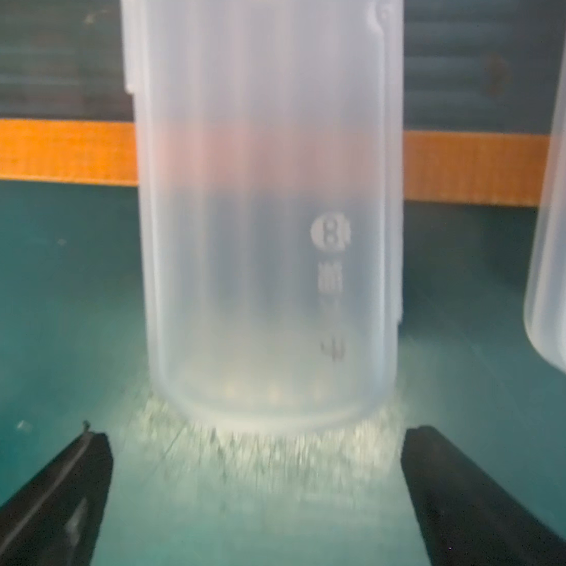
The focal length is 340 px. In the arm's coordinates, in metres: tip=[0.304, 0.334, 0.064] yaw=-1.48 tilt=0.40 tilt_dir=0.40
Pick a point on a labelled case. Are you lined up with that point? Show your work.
Labelled case: at (262, 55)
Going straight down, the gripper lands at: (276, 388)
Gap right in the picture ≈ -0.003 m
Gap up in the picture ≈ 0.106 m
Picture right, in the arm's axes = (cos(yaw), sin(yaw)) = (cos(-1.48), sin(-1.48)) = (0.091, -0.996)
Picture up, in the arm's axes = (-sin(yaw), cos(yaw)) = (0.996, 0.091)
Move = gap right × picture right + gap up × picture up = -0.003 × (0.091, -0.996) + 0.106 × (0.996, 0.091) = (0.105, 0.013) m
New position = tip + move = (0.304, 0.334) + (0.105, 0.013) = (0.409, 0.347) m
Length of the move = √(0.105² + 0.013²) = 0.106 m
Lined up (within 0.02 m)? 0.106 ≥ 0.02, so no
